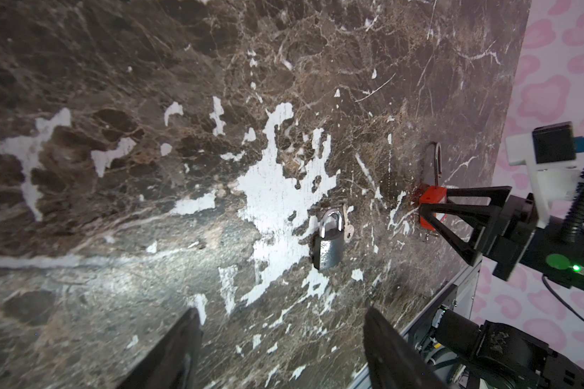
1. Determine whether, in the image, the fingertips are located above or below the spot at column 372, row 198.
Below.
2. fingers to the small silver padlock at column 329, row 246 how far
4.8 inches.
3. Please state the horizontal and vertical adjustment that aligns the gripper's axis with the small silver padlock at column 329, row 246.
Right: 1.8 inches, down: 2.0 inches.
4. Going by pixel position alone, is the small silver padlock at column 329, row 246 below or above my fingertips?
Above.
